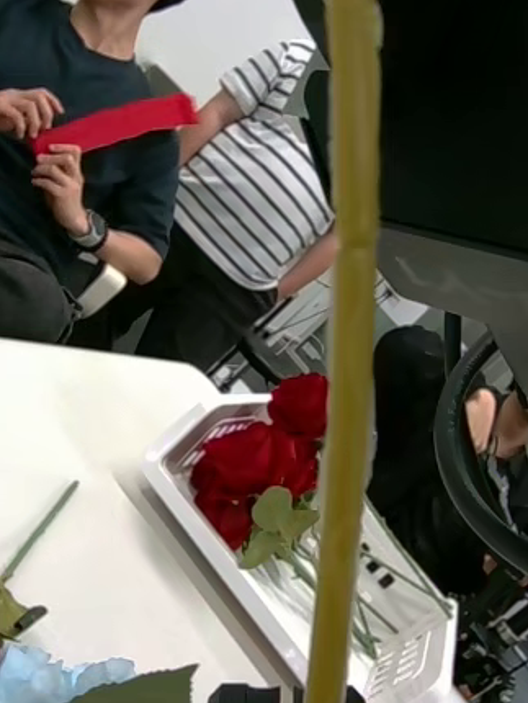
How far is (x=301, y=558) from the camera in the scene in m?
0.730

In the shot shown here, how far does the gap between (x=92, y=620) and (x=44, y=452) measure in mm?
172

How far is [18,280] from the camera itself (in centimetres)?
82.5

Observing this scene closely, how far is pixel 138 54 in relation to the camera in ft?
8.487

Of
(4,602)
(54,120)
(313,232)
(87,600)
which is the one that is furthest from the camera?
(313,232)

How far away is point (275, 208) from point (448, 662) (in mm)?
1279

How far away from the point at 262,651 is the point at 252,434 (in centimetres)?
21.3

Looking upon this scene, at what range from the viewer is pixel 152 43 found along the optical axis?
259.6 cm

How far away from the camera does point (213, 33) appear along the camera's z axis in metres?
2.759

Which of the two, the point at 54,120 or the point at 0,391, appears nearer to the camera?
the point at 0,391

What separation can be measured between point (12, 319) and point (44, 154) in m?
0.391

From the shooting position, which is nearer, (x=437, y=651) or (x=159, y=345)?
(x=437, y=651)

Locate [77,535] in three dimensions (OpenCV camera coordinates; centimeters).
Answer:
(-15.6, 15.4, 53.6)

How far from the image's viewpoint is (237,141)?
1.697 meters

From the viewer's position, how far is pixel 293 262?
5.794 ft

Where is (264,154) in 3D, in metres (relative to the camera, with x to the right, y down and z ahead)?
(0.001, -0.510, 1.686)

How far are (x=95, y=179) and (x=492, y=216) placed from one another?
1.264m

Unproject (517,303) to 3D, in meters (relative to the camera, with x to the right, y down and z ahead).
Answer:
(0.028, -0.005, 0.071)

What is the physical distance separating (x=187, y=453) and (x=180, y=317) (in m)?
1.112

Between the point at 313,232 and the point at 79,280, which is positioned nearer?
the point at 79,280

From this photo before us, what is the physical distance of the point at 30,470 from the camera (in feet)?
1.804

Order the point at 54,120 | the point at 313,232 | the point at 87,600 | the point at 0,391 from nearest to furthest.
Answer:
the point at 87,600
the point at 0,391
the point at 54,120
the point at 313,232

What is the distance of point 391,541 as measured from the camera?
0.818 meters
